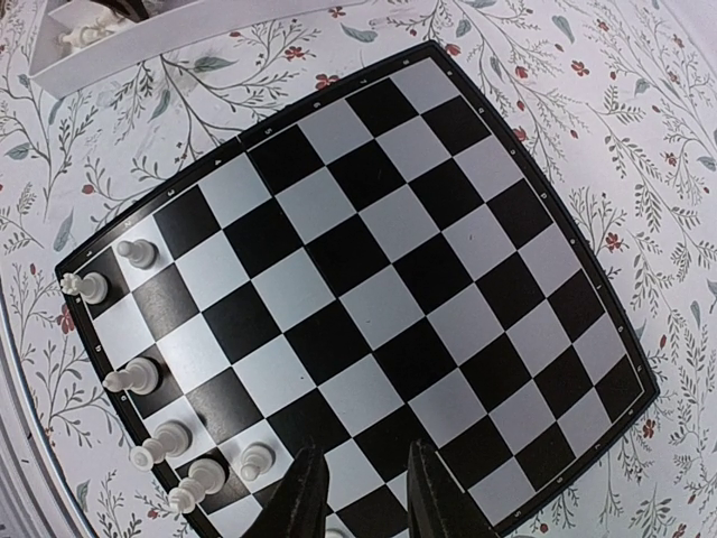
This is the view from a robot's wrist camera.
Need depth of the spot at (214, 183) from the camera. (Unit: centimetres) Return JSON. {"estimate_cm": 19.5}
Checking: how far is the spot at (396, 420) from my camera right now? (Unit: centimetres) Return JSON. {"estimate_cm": 18.1}
what is distance between the spot at (615, 391) and the spot at (396, 420)
(Unit: centimetres) Return JSON. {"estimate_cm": 13.8}
If you measured straight from the spot at (366, 330) to the spot at (214, 183) with a ruler, what would you get? (Unit: centimetres) Return JSON. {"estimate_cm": 11.3}
What's the camera's distance to the spot at (345, 399)? (Unit: centimetres) Return JSON. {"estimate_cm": 18.1}
Please report the distance between the lens and the spot at (171, 360). (Unit: centimetres) Return JSON. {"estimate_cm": 17.9}
Depth of the spot at (366, 330) from the viewer? (Unit: centimetres) Return JSON. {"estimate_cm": 18.7}
Tell me the distance from the viewpoint to the spot at (615, 391). (Unit: centimetres) Return JSON. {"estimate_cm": 18.8}
